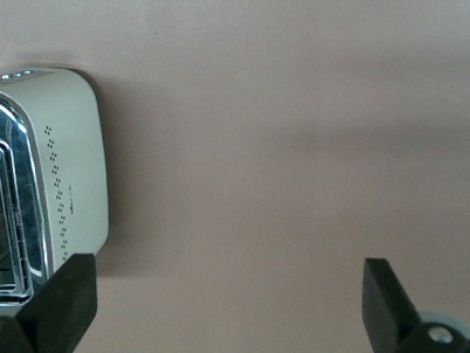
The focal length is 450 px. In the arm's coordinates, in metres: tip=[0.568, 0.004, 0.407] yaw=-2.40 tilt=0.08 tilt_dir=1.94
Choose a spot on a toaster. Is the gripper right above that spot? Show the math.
Toaster: pixel (12, 136)
Going straight down, the gripper lands at: (260, 107)
Error right in the picture ≈ -0.215 m
Error up in the picture ≈ 0.005 m (as if seen from straight overhead; perspective puts the point's pixel below the landing spot)
Picture right, in the arm's axes = (cos(yaw), sin(yaw)) = (cos(-2.40), sin(-2.40)) = (-0.737, -0.675)
Picture up, in the arm's axes = (-sin(yaw), cos(yaw)) = (0.675, -0.737)
Move = error right * picture right + error up * picture up = -0.215 * (-0.737, -0.675) + 0.005 * (0.675, -0.737) = (0.162, 0.141) m
Target = tip + move = (0.568, 0.004) + (0.162, 0.141) = (0.730, 0.145) m
Length of the move = sqrt(0.162^2 + 0.141^2) = 0.215 m
Lined up (within 0.02 m)? 0.215 >= 0.02, so no
